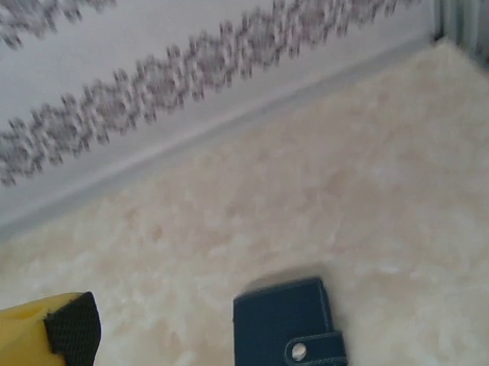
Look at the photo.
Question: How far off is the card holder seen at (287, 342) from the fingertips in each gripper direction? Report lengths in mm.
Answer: left 6 / down 170 / forward 134

